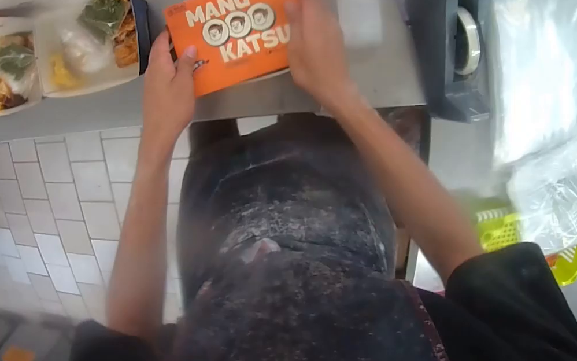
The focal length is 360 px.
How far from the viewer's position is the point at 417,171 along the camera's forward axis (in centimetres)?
37.8

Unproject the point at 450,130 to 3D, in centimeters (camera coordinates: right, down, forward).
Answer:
(27.6, -8.0, 56.0)

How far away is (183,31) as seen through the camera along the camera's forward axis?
400 mm

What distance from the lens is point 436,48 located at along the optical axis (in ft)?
1.433

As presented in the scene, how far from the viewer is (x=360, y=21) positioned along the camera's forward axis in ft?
1.328

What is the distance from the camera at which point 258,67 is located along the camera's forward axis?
1.403ft

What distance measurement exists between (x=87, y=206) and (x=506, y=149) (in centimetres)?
158.0

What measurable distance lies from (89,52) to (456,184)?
63.9 cm

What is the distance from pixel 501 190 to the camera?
0.530m

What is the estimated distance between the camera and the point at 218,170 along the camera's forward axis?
57.1 centimetres

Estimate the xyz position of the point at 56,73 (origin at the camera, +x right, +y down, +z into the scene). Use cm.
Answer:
(-36.1, -15.7, 44.9)

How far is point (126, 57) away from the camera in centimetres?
44.1

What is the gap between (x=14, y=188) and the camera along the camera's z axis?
4.417ft

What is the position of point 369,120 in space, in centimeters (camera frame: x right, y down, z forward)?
(9.3, -6.7, 39.5)
